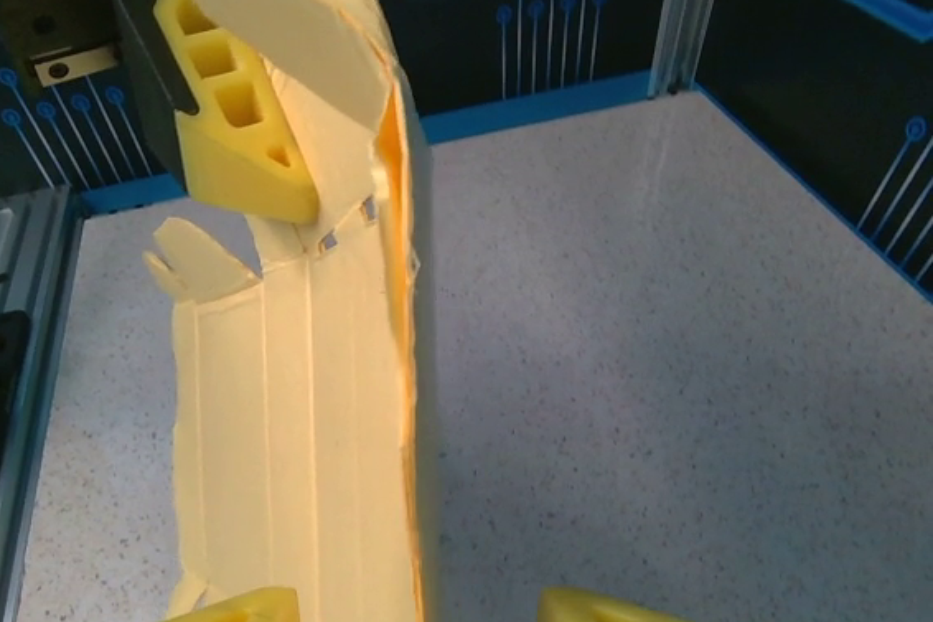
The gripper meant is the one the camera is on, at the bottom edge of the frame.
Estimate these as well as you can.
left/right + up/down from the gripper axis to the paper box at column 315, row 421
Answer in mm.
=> The gripper should go 30 mm to the left and 27 mm down.
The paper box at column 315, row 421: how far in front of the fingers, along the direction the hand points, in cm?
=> About 10.3 cm along the axis.
